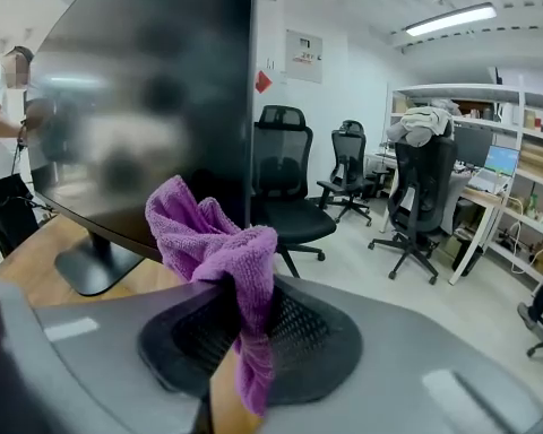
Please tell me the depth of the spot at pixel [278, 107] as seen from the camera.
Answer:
The camera is 38.9 in from the spot at pixel [278, 107].
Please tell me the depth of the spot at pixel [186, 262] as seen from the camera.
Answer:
The camera is 4.0 in from the spot at pixel [186, 262].
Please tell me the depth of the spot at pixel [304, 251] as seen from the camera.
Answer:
The camera is 52.5 in from the spot at pixel [304, 251].
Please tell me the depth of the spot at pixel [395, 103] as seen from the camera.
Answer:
The camera is 75.2 in from the spot at pixel [395, 103].
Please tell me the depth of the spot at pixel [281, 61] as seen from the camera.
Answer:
The camera is 50.9 in from the spot at pixel [281, 61].
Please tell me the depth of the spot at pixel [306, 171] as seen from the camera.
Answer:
The camera is 47.3 in from the spot at pixel [306, 171].
